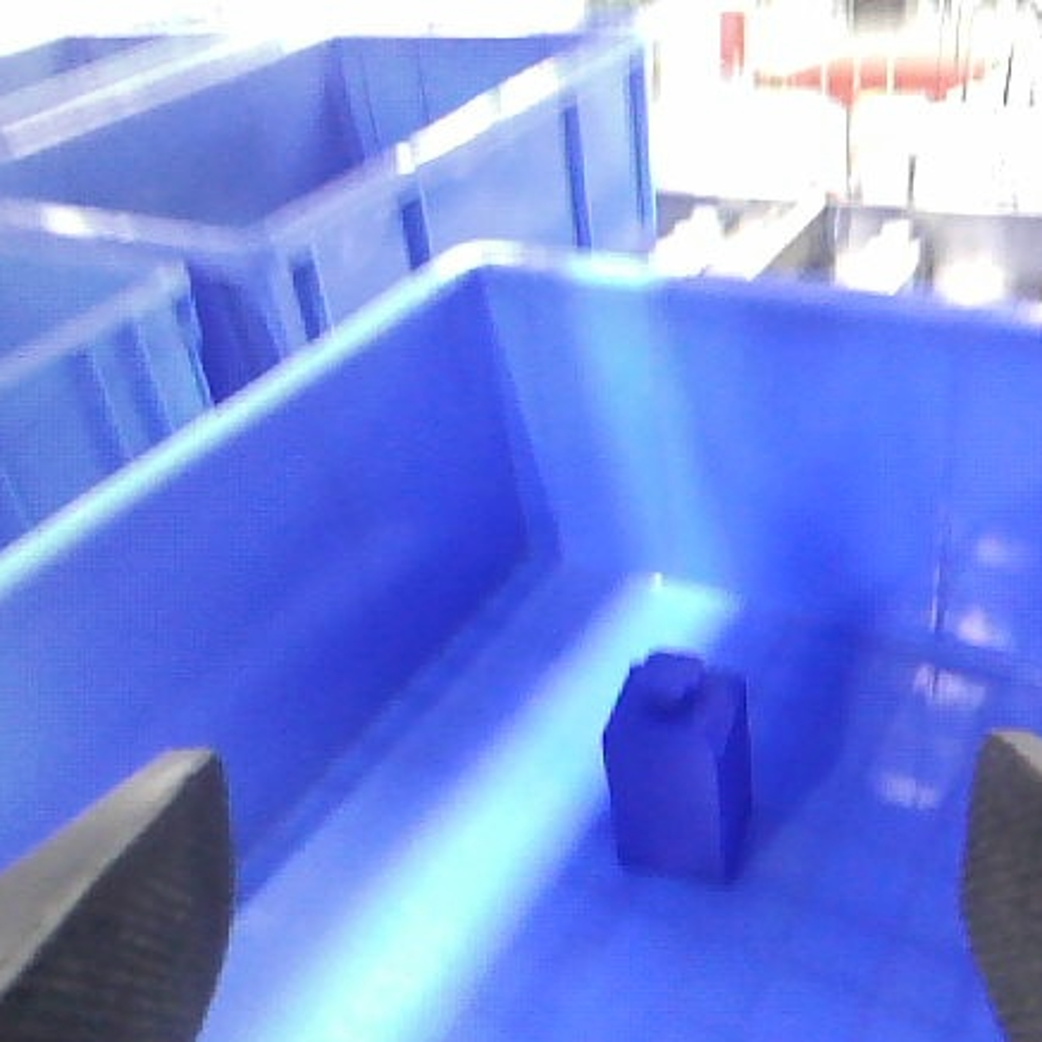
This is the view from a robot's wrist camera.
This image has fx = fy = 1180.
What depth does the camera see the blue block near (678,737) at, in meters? Around 0.413m.
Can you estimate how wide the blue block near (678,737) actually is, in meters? roughly 0.053m
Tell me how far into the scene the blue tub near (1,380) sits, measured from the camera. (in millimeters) Approximately 531mm.
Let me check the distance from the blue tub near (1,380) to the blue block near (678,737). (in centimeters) The distance is about 34.7cm.
